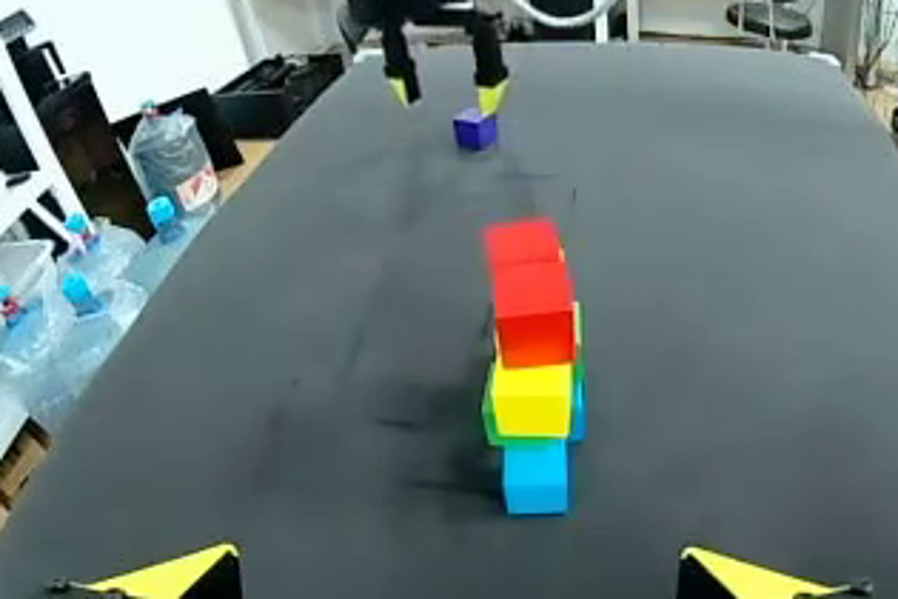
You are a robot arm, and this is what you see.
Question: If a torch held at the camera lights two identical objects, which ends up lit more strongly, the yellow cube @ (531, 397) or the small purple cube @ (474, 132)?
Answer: the yellow cube

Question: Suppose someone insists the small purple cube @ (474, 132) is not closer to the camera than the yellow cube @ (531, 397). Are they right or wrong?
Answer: right

